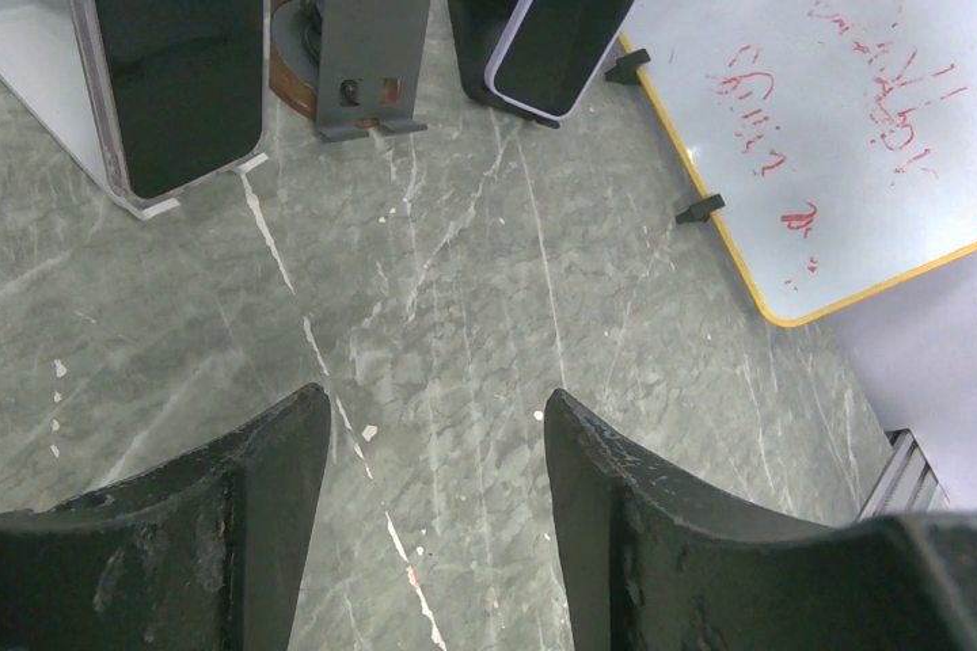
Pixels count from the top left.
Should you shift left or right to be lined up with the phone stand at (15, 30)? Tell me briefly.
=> For the phone stand at (15, 30), it's left.
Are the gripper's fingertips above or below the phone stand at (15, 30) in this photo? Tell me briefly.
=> The gripper's fingertips appear below the phone stand at (15, 30) in the photo.
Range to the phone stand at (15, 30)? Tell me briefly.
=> Maybe 248 millimetres.
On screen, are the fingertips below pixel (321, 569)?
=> No.
